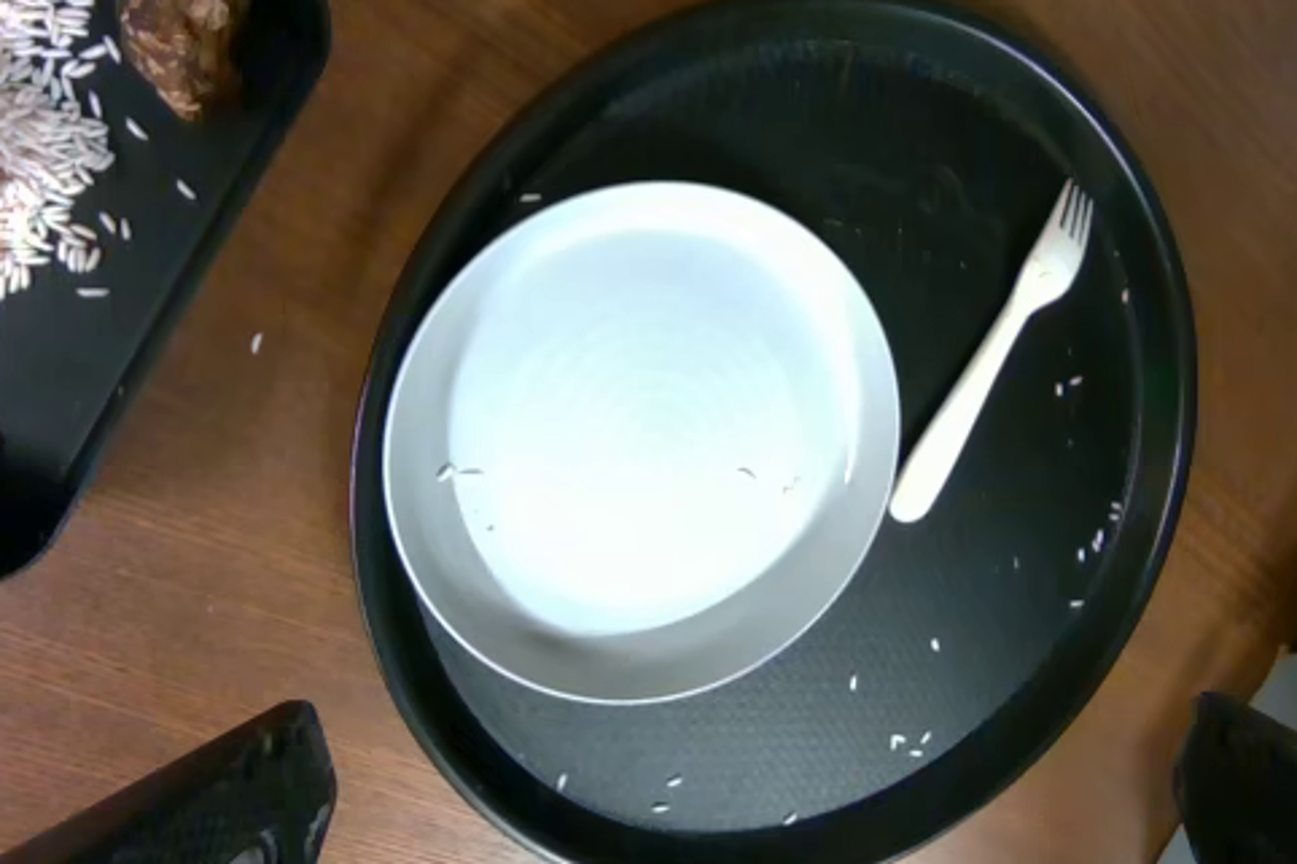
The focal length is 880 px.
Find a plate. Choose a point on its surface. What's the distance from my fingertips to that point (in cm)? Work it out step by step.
Where the fingertips would meet: at (755, 744), depth ≈ 9.5 cm
Plate: at (641, 437), depth ≈ 32.2 cm
Forward = object depth - fingertip depth = 32.2 - 9.5 = 22.7 cm
Right of the fingertips ≈ -4.4 cm
Down from the fingertips ≈ -3.3 cm
Total distance = sqrt(forward^2 + right^2 + down^2) = sqrt(22.7^2 + (-4.4)^2 + (-3.3)^2) = 23.4 cm
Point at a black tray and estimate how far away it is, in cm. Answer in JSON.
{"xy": [846, 100], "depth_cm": 32.4}
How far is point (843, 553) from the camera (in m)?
0.356
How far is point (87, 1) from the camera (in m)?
0.229
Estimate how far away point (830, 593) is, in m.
0.355
